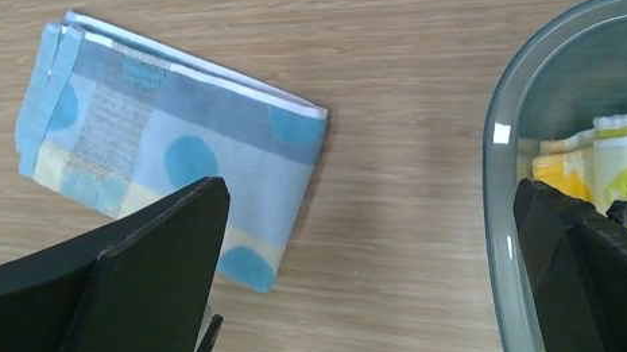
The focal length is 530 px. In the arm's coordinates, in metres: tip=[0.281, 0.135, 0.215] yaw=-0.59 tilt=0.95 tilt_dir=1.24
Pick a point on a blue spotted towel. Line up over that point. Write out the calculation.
Blue spotted towel: at (128, 118)
Going straight down, the gripper lands at: (477, 167)
Error right in the image ≈ -0.262 m
Error up in the image ≈ 0.032 m
Image right, in the arm's axes = (cos(yaw), sin(yaw)) = (cos(-0.59), sin(-0.59)) = (0.831, -0.556)
Image up, in the arm's axes = (-sin(yaw), cos(yaw)) = (0.556, 0.831)
Move = error right × image right + error up × image up = -0.262 × (0.831, -0.556) + 0.032 × (0.556, 0.831) = (-0.200, 0.172) m
Goal = tip + move = (0.281, 0.135) + (-0.200, 0.172) = (0.081, 0.307) m
Distance to move = √((-0.200)² + 0.172²) = 0.264 m
Already lined up (within 0.02 m)? 0.264 ≥ 0.02, so no
